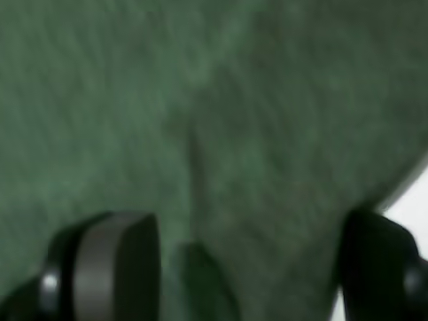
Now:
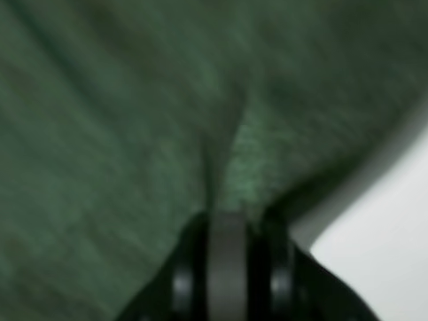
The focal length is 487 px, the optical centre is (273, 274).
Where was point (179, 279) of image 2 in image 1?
on the gripper
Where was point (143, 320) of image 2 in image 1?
on the gripper
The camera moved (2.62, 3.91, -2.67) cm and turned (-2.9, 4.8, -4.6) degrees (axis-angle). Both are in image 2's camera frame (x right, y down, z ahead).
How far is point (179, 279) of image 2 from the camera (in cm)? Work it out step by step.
In image 1: it moves with the camera, so can't triangulate
Depth ≈ 9.1 cm
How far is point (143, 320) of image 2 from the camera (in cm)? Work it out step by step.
In image 1: it moves with the camera, so can't triangulate
Depth ≈ 8.5 cm
